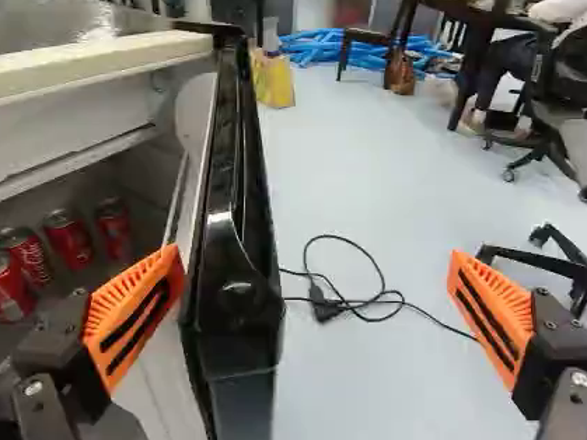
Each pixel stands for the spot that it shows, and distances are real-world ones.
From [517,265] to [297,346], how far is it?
94.1 cm

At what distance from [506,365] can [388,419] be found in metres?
0.867

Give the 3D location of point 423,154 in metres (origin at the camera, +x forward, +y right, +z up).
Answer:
(1.981, 0.801, 0.399)

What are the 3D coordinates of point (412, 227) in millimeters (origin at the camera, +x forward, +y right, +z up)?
(1446, 522, -33)

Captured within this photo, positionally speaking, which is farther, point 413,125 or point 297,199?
point 413,125

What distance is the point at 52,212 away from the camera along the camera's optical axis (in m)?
0.607

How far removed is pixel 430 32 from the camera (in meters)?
3.619

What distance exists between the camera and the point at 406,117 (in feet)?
7.997

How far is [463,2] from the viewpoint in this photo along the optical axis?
207.3 centimetres

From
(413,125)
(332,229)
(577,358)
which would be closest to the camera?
(577,358)

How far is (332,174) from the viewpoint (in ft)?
5.718

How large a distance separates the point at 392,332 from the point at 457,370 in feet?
0.648

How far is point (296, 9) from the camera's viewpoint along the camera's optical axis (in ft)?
10.666

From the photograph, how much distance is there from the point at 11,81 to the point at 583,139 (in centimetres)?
130.9

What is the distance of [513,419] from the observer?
34.26 inches

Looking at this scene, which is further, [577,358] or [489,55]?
[489,55]

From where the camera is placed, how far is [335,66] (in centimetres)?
331.7

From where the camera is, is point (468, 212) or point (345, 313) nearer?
point (345, 313)

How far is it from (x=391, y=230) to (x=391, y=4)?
3.201 m

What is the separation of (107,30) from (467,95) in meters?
2.349

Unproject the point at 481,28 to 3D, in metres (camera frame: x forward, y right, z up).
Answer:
(1.844, 1.134, 1.153)

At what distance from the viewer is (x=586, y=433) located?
8.8 centimetres

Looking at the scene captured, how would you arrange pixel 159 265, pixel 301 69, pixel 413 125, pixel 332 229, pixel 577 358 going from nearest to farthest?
pixel 577 358 < pixel 159 265 < pixel 332 229 < pixel 413 125 < pixel 301 69
